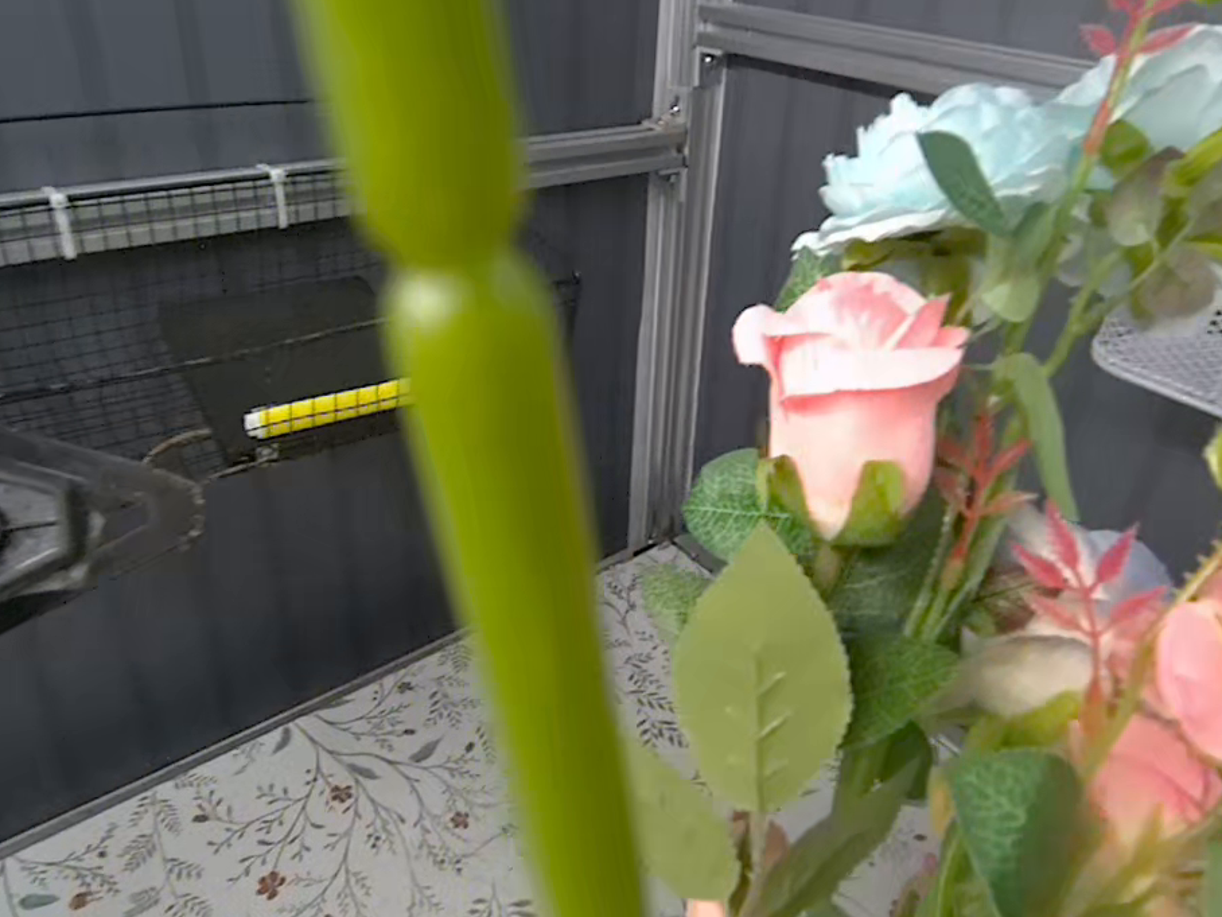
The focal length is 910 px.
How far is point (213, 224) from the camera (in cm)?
56.8
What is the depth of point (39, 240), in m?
0.51
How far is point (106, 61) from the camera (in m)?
0.52
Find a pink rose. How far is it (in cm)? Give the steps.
Pixel: (863, 357)
Edges: (770, 426), (960, 363)
Apparent size = sqrt((960 - 770)^2 + (426 - 363)^2) = 200 px
Physical size: about 4.4 cm
Depth = focal length * physical size / apparent size = 910 * 4.4 / 200 = 20.0 cm
